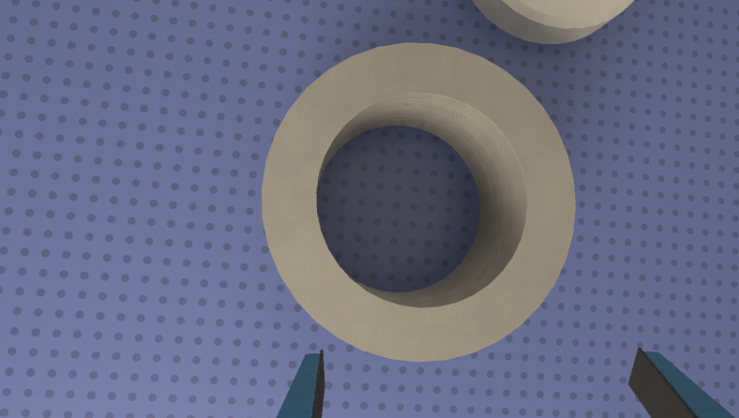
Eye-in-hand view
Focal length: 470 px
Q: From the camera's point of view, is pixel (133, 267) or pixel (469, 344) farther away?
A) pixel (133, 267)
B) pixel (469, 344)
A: A)
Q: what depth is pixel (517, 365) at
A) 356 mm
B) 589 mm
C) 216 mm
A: C)
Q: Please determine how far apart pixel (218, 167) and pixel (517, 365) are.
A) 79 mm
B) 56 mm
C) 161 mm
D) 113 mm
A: C)
